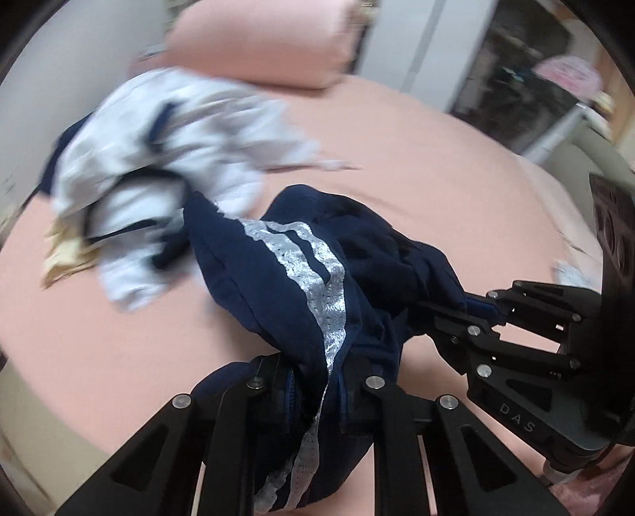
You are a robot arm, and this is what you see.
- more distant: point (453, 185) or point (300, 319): point (453, 185)
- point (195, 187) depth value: 8.3 inches
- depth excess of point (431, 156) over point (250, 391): 16.0 inches
